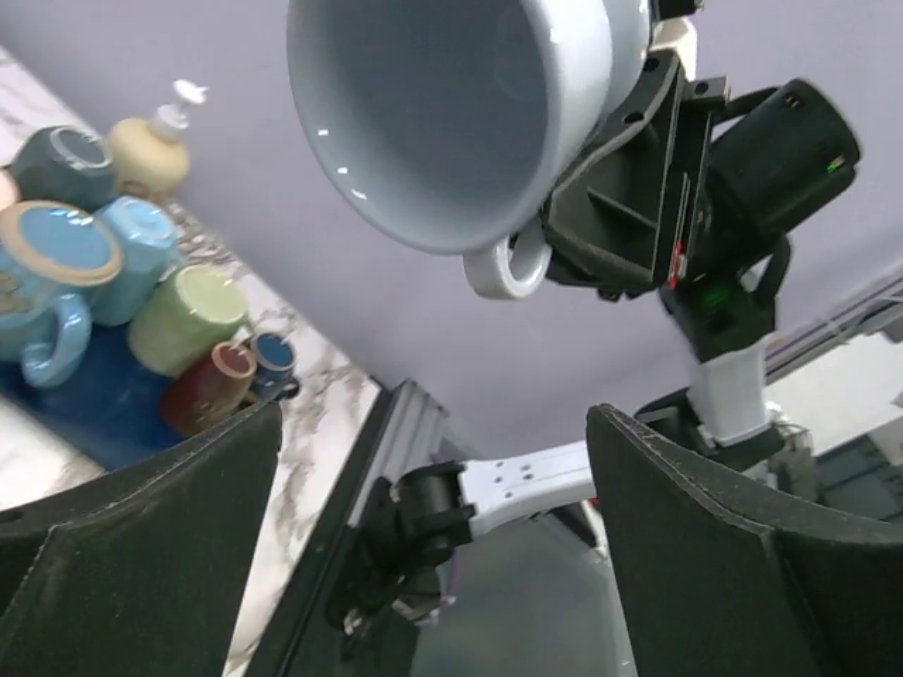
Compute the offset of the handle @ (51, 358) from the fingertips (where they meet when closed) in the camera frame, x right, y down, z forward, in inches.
(-12.9, -0.3, 12.0)
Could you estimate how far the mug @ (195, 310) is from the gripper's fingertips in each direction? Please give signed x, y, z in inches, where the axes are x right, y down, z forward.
(-9.4, -2.0, 14.5)
